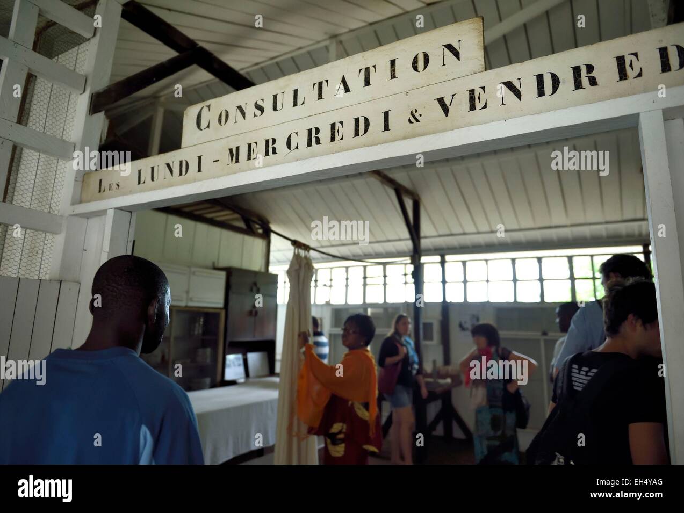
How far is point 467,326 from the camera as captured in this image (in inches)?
302

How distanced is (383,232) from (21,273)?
22.2 feet

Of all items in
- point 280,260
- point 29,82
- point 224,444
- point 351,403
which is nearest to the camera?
point 29,82

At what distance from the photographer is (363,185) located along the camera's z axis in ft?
24.8

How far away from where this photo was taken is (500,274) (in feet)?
26.7

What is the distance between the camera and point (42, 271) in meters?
2.09

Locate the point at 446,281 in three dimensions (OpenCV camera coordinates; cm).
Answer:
(209, 50, 839)

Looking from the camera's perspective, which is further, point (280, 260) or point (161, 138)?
point (280, 260)

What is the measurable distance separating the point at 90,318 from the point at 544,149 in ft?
19.9

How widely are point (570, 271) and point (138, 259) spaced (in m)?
7.87

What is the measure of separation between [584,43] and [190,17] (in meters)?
4.25

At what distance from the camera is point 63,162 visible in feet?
7.00

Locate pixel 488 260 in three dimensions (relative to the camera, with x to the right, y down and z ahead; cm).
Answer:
(289, 7, 831)

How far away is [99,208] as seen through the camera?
1951mm

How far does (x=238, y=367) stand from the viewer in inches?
285

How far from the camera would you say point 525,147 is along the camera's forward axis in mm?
6098

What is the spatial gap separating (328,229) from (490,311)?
3.69 metres

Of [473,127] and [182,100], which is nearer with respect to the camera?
[473,127]

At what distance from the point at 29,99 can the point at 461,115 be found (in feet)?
7.41

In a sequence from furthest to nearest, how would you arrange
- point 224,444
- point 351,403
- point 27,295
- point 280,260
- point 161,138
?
point 280,260
point 161,138
point 224,444
point 351,403
point 27,295

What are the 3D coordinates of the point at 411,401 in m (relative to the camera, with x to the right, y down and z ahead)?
(0.90, 1.86, 5.41)

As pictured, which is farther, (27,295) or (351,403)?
(351,403)
